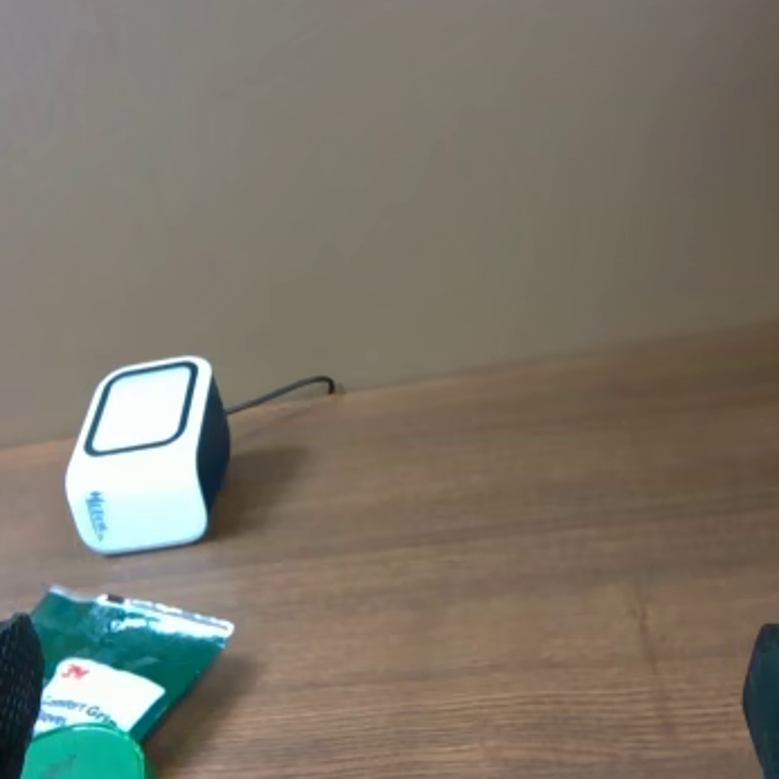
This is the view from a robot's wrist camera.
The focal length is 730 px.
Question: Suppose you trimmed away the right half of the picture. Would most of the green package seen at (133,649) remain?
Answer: yes

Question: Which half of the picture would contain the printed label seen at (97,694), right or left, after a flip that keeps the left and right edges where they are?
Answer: left

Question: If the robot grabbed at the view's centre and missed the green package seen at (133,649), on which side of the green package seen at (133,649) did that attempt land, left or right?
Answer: right

